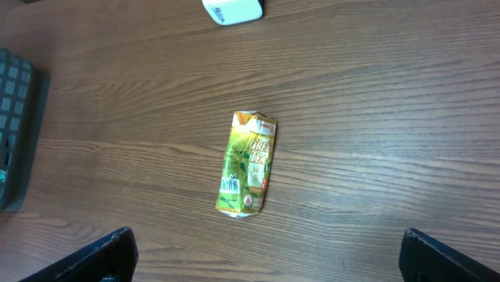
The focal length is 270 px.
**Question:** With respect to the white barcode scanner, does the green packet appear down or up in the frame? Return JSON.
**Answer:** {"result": "down"}

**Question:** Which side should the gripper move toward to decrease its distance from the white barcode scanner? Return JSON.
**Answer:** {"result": "left"}

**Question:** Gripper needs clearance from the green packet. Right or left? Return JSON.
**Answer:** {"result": "right"}

